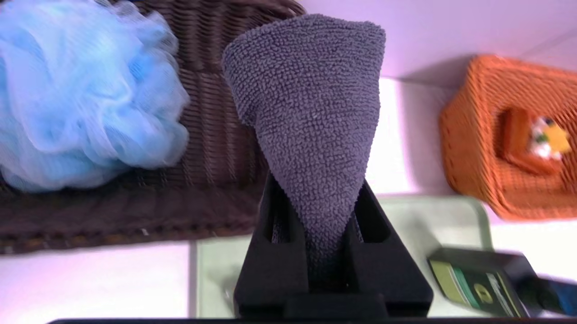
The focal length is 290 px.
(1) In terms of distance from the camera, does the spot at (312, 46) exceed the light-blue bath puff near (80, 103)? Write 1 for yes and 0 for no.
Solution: 0
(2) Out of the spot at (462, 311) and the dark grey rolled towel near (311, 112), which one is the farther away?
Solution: spot at (462, 311)
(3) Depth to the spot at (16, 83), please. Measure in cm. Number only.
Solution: 15.8
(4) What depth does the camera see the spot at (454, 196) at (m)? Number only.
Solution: 0.394
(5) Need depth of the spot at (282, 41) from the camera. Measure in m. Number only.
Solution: 0.092
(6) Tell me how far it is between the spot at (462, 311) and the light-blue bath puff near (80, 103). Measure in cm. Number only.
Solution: 45.6
